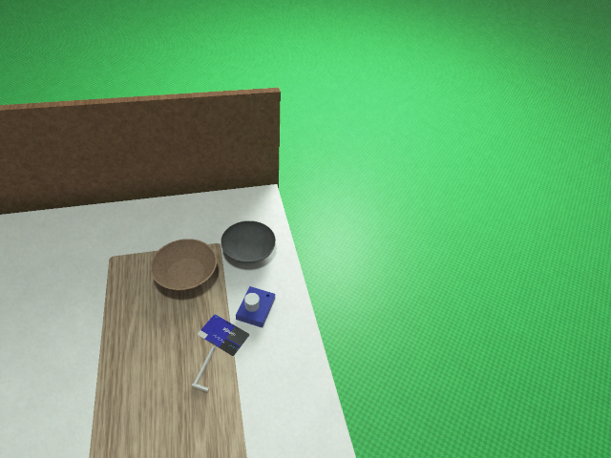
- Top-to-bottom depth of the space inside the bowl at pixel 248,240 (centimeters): 3
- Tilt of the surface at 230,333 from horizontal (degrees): 0
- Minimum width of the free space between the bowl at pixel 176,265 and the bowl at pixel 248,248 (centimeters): 2
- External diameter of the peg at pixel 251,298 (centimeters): 3
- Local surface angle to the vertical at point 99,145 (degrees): 0
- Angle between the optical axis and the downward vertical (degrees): 43
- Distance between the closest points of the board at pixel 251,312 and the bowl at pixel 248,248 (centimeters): 5
